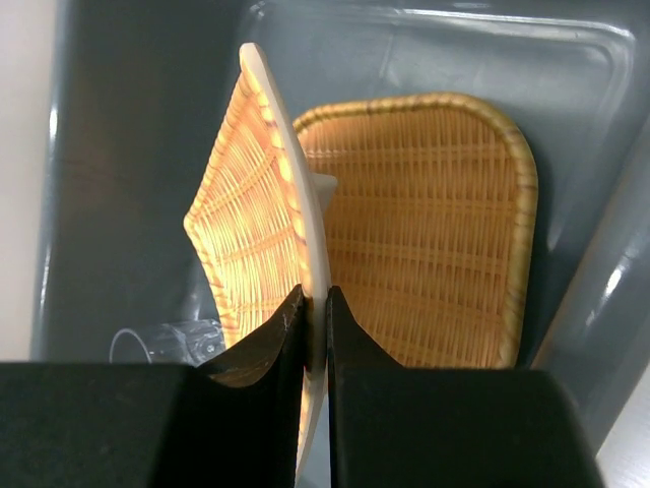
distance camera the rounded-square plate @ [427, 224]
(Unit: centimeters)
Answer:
24.6
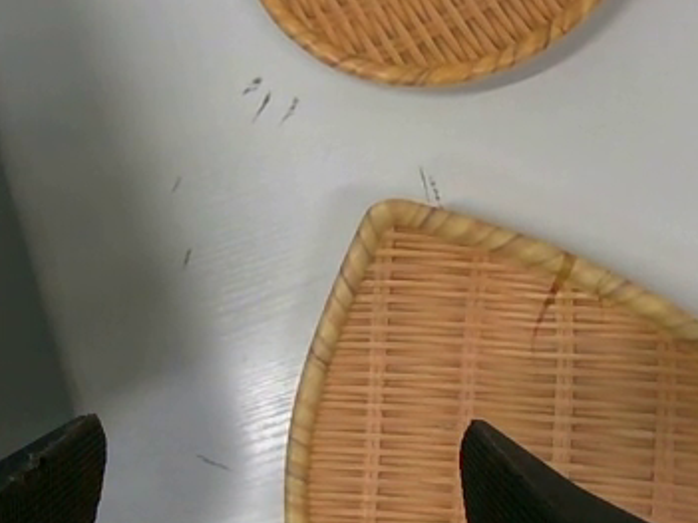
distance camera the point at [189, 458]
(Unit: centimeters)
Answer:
35.5
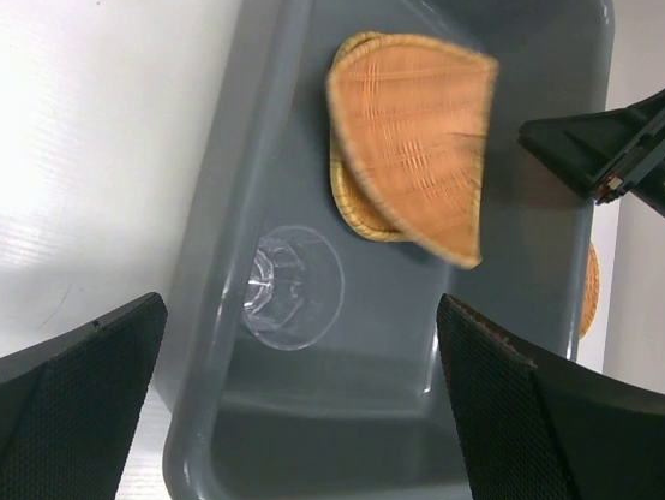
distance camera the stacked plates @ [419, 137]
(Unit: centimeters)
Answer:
48.3
